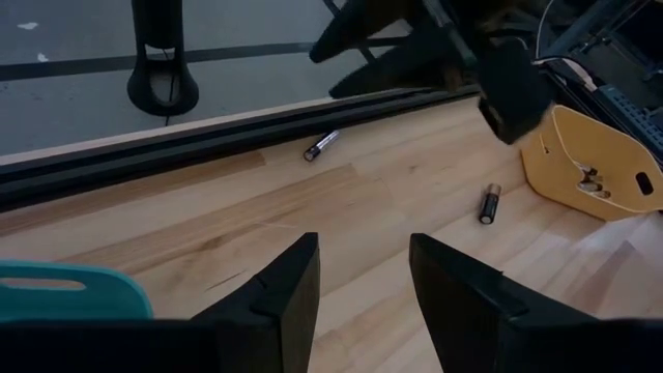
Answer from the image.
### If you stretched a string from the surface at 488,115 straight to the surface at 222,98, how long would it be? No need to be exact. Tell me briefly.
Roughly 1339 mm in a straight line.

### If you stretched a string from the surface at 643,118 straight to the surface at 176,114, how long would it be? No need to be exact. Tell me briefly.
Roughly 1329 mm in a straight line.

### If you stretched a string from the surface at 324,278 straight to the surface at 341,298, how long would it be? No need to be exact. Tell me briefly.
Roughly 19 mm in a straight line.

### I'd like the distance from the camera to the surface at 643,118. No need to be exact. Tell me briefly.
The surface at 643,118 sits about 551 mm away.

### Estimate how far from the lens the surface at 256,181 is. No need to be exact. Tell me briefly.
Roughly 270 mm from the viewpoint.

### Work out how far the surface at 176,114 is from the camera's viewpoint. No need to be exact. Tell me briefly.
1263 mm from the camera.

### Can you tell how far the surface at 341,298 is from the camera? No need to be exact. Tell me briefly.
About 245 mm.

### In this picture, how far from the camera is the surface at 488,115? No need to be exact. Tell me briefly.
Approximately 209 mm.

